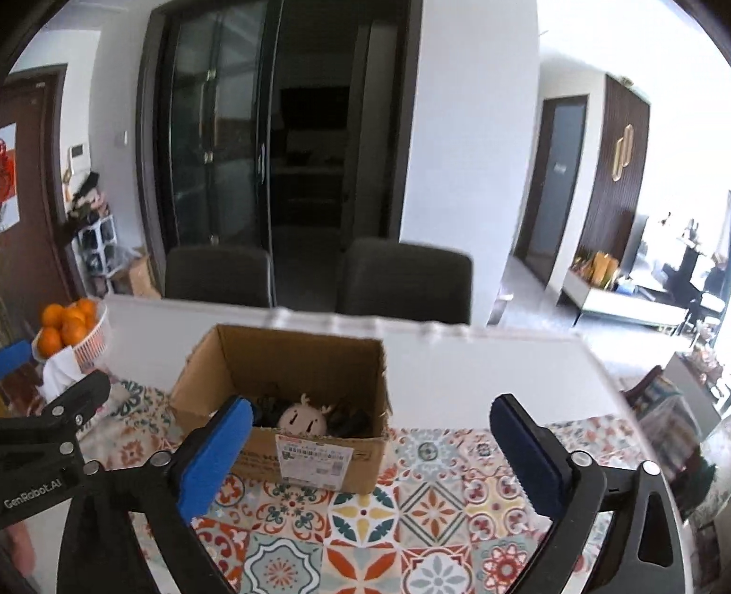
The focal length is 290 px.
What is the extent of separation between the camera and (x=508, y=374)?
538 mm

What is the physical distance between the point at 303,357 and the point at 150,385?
34.6 centimetres

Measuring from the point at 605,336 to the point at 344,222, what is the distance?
2.393 meters

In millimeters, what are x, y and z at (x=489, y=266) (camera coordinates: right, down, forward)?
(690, -177, 1517)

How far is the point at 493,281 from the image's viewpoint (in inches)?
61.59

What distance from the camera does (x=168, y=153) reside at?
1313mm

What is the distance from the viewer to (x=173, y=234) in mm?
1583

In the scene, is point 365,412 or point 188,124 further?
point 188,124

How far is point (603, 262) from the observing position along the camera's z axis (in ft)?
6.124

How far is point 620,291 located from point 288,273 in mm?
3027

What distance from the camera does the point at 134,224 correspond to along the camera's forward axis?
1.422 m

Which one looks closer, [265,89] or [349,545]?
[349,545]

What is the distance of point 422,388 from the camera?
0.503 metres

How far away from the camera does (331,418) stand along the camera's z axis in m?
0.399

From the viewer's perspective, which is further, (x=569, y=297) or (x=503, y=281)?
(x=503, y=281)

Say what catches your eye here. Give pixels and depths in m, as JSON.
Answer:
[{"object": "round deer-faced toy", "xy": [303, 419], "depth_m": 0.378}]

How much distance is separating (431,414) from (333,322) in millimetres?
310

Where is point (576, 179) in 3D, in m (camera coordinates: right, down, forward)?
(2.012, -1.165, 2.093)
